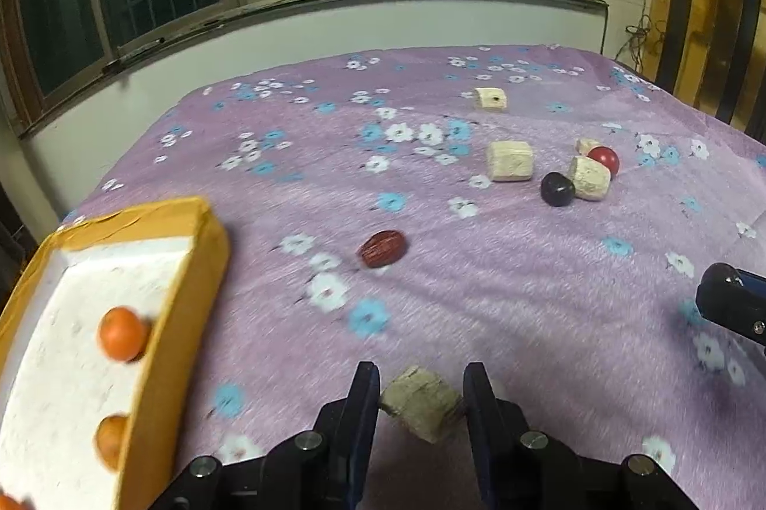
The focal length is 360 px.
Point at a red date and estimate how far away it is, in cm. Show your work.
Position in the image: (383, 248)
Endpoints: (360, 260), (406, 237)
Span in the image = sqrt((406 - 360)^2 + (260 - 237)^2) = 51 px
Physical span: about 2.9 cm
Depth = focal length * physical span / span in the image = 360 * 2.9 / 51 = 20.5 cm
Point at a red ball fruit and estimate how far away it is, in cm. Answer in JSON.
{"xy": [604, 159], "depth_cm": 24.5}
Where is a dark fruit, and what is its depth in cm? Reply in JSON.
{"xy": [558, 189], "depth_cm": 22.6}
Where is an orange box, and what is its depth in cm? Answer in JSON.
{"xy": [192, 294], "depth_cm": 16.3}
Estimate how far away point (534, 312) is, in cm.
17.9
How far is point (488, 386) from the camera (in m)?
0.104
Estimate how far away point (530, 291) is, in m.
0.188
